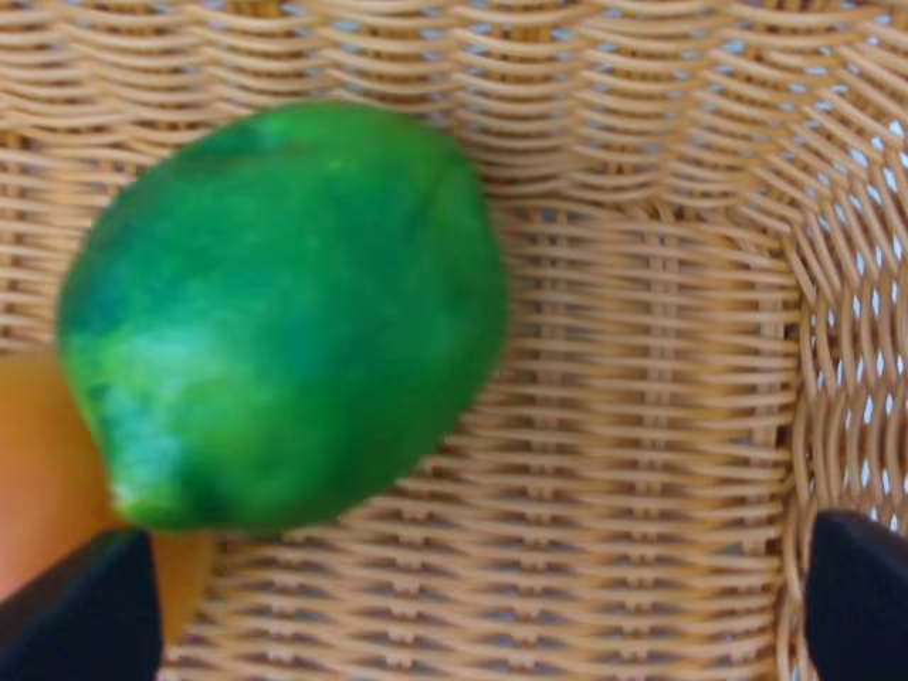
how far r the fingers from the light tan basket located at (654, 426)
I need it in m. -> approximately 0.10 m
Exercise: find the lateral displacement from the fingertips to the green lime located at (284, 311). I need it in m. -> 0.03 m left
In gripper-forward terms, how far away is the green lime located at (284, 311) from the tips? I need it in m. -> approximately 0.03 m
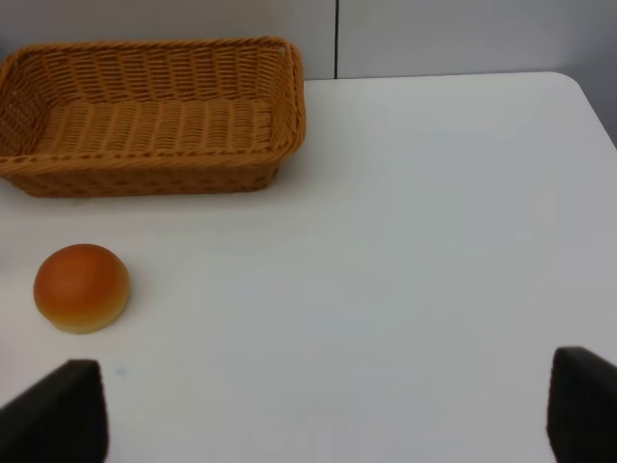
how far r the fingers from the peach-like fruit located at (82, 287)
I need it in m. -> approximately 0.35 m
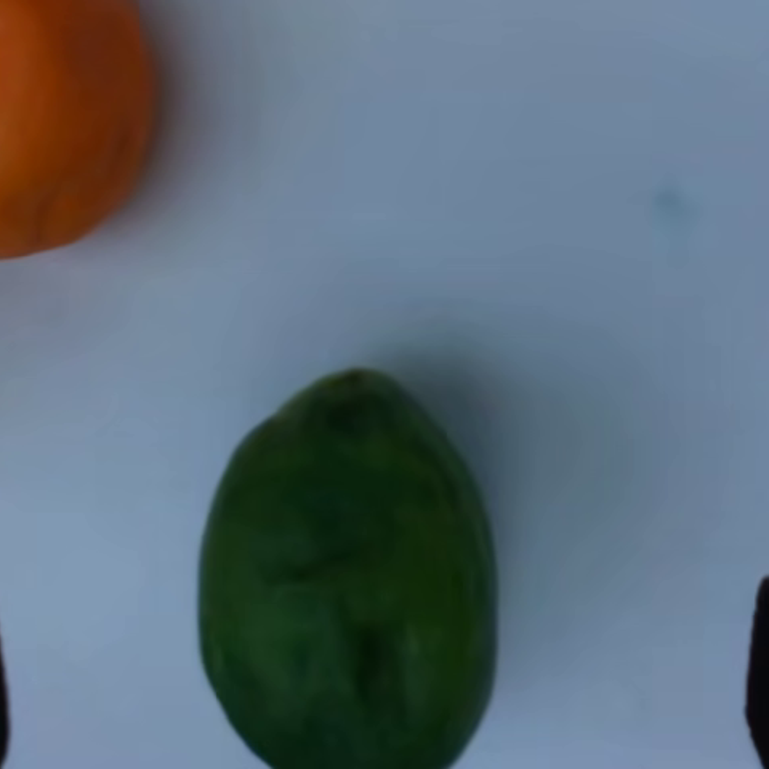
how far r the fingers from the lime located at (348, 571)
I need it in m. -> approximately 0.06 m
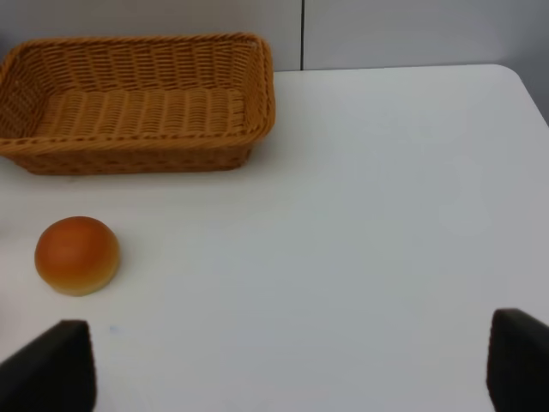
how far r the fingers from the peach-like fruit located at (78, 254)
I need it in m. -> approximately 0.34 m
